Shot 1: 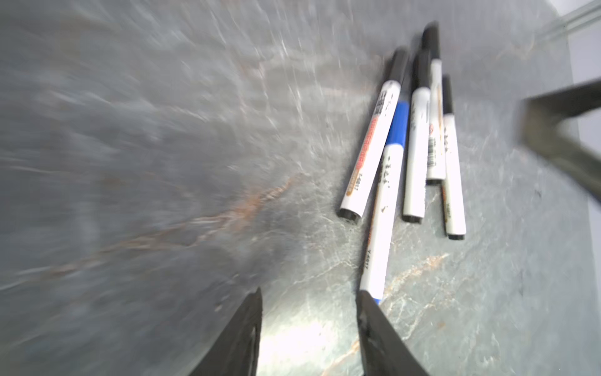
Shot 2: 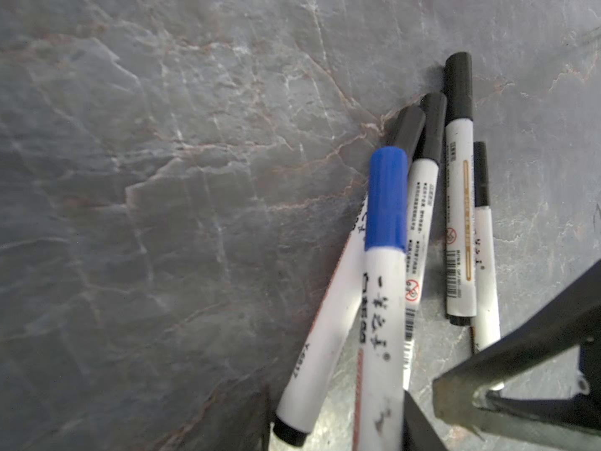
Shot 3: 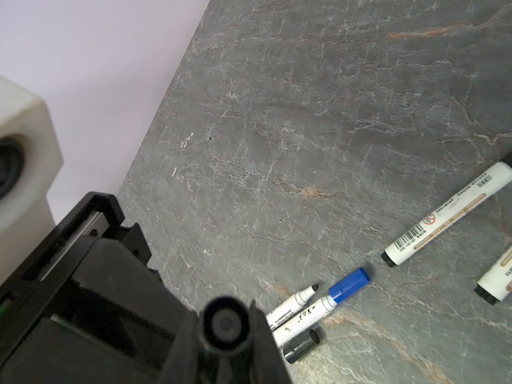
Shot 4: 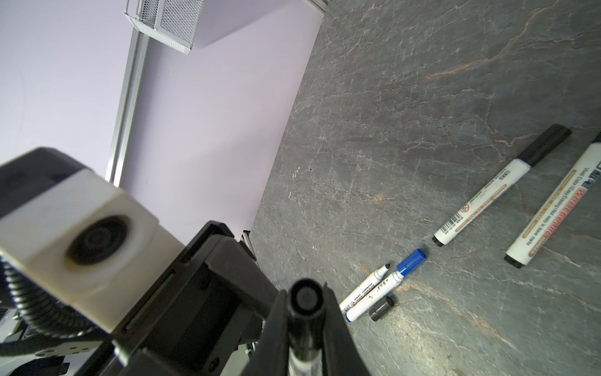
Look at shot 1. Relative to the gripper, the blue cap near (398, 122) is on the right.
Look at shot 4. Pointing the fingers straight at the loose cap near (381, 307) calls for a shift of 100 millimeters to the right and 164 millimeters down.
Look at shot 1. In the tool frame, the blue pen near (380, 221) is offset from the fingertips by 54 millimeters to the right, 2 millimeters up and 57 millimeters forward.
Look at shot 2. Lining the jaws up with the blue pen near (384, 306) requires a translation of 18 millimeters to the right and 37 millimeters up.
